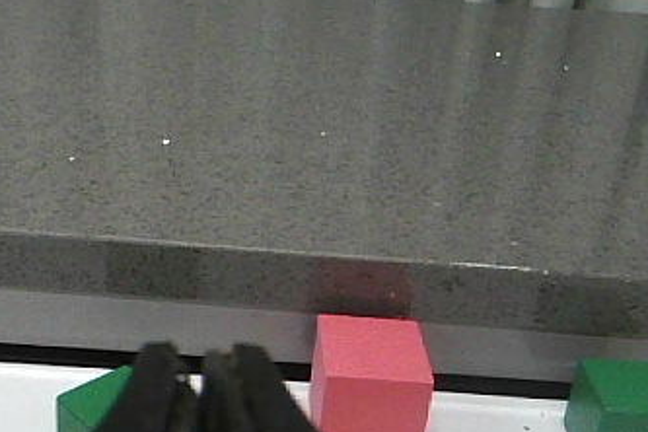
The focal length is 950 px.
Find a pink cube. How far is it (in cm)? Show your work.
Pixel: (370, 364)
Endpoints: (312, 387), (430, 394)
Apparent size = sqrt((430 - 312)^2 + (394 - 387)^2) = 118 px
Physical size: about 6.5 cm
Depth = focal length * physical size / apparent size = 950 * 6.5 / 118 = 52.3 cm
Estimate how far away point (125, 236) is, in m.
0.57
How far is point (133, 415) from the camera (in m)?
0.10
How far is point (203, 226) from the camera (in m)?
0.59
